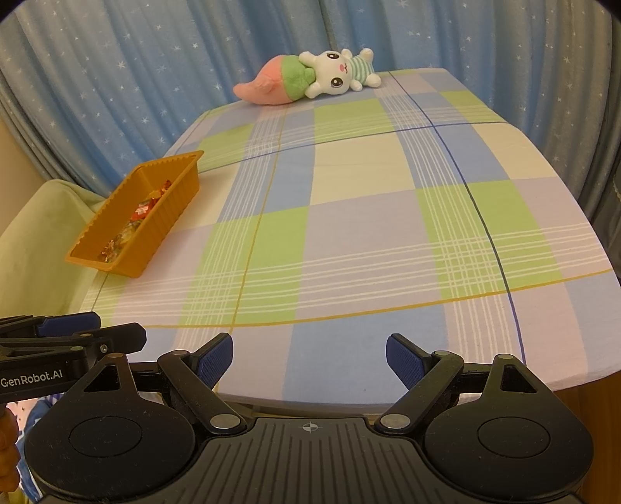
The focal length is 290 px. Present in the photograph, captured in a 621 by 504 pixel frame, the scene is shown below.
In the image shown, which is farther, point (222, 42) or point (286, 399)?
point (222, 42)

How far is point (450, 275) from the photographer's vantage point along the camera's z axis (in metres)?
0.273

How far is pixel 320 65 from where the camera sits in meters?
0.571

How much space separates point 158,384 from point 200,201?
1.496ft

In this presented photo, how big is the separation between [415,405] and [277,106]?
76.8 cm

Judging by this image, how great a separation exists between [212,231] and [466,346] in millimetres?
366

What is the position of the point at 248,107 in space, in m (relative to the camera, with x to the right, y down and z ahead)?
(-0.173, -0.463, 0.728)

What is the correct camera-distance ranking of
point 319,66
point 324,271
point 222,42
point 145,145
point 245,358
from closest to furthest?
point 245,358, point 324,271, point 319,66, point 222,42, point 145,145

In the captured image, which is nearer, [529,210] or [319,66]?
[529,210]

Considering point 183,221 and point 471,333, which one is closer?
point 471,333

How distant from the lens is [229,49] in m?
0.709

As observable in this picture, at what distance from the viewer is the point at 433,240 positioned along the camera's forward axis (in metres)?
0.304

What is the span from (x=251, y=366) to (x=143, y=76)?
107.4cm

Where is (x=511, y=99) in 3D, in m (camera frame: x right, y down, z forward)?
(0.702, -0.587, 0.695)

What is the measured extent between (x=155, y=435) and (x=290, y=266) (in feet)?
0.955

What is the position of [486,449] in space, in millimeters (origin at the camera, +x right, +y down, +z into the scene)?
(36, 37, 42)

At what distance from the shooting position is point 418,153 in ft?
1.339

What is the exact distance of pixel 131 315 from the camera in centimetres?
35.9

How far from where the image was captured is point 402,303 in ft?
0.887

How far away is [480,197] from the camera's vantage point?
12.68 inches

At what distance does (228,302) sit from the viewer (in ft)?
1.073

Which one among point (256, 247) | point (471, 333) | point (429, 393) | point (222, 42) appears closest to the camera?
point (429, 393)

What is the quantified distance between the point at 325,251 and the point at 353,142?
0.805 feet
